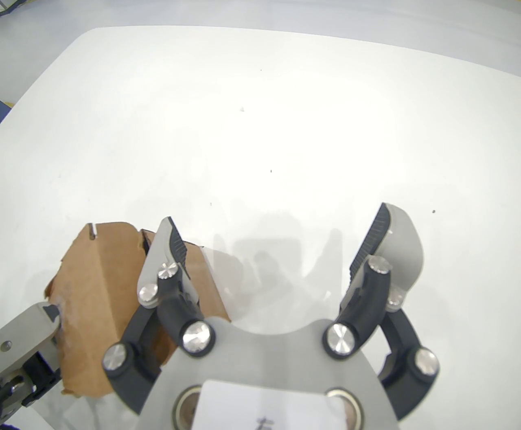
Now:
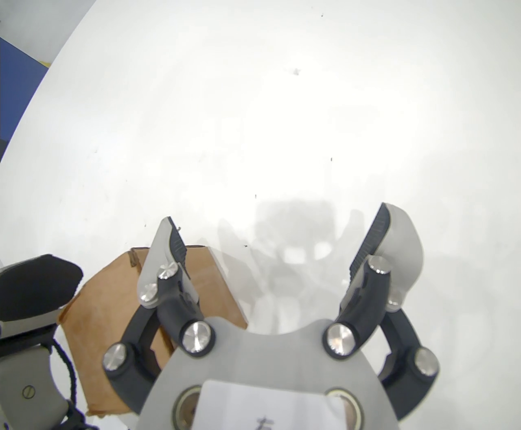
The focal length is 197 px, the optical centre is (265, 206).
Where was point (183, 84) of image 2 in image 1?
[149, 118]
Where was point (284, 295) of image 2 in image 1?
[237, 285]
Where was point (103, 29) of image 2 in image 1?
[75, 71]
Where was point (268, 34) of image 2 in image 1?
[220, 82]
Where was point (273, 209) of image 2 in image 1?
[226, 213]
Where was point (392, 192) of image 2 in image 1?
[317, 192]
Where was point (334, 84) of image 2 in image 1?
[271, 118]
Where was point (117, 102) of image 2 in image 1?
[84, 132]
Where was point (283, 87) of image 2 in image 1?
[232, 120]
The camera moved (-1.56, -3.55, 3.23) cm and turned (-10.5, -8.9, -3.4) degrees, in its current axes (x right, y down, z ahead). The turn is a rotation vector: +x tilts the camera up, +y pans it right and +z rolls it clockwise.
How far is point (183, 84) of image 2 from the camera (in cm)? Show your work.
Same point in image 1: (149, 118)
Lens distortion: too large to triangulate
Depth by eye ≈ 23.8 cm
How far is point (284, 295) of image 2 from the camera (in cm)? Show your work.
Same point in image 1: (237, 285)
Lens distortion: small
Without the rotation = (237, 285) rotated by (10.5, 8.9, 3.4) degrees = (265, 244)
Disparity in y = 244 - 295 = -51 px
Pixels from centre = 244 - 206 = 38 px
Depth = (focal length · move down - pixels from centre · move ahead) / disparity = (197 · (-3.55) - 38 · 3.23) / (-51) = (-699.35 - 122.74) / (-51) = -822.09 / (-51) = 16.1 cm
